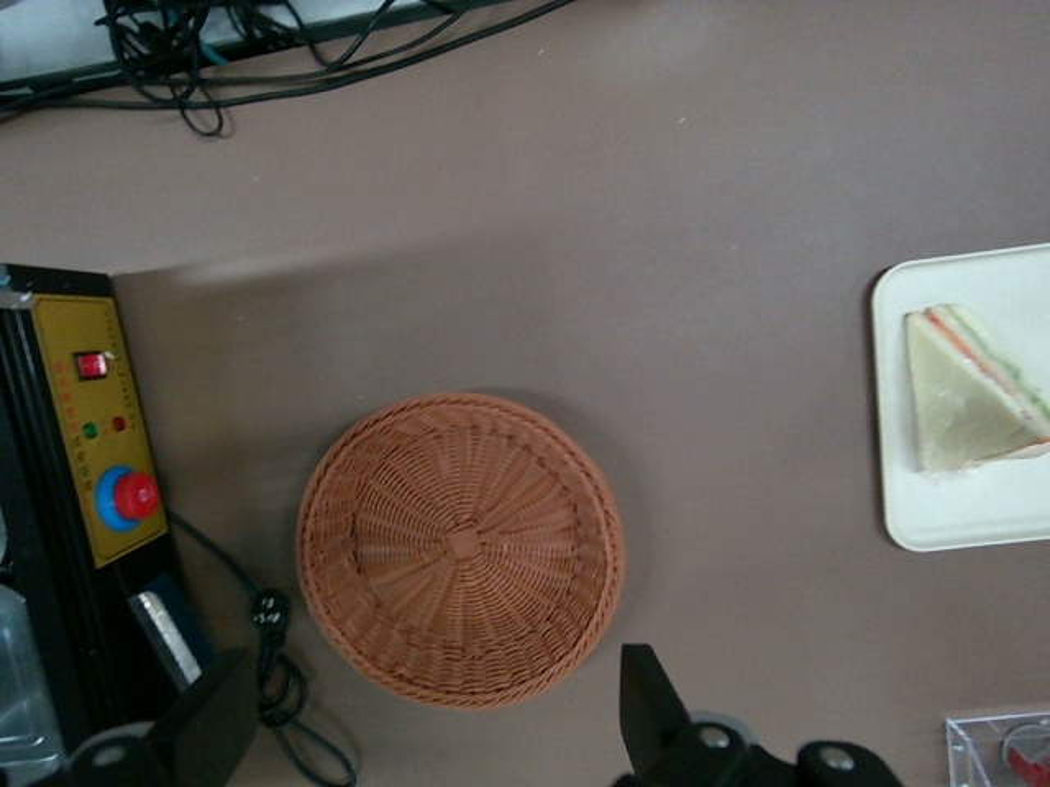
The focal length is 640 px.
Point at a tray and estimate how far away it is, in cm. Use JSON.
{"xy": [919, 517], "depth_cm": 58.2}
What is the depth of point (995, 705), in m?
0.603
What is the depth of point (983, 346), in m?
0.561
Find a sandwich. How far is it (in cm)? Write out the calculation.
Position in the image: (968, 395)
Edges: (970, 315), (988, 461)
Apparent span = √((988 - 970)² + (461 - 315)²) = 147 px
Physical span ≈ 13.1 cm
Distance from the camera = focal length × physical span / apparent span = 640 × 13.1 / 147 = 57.0 cm
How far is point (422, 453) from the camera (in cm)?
59.4
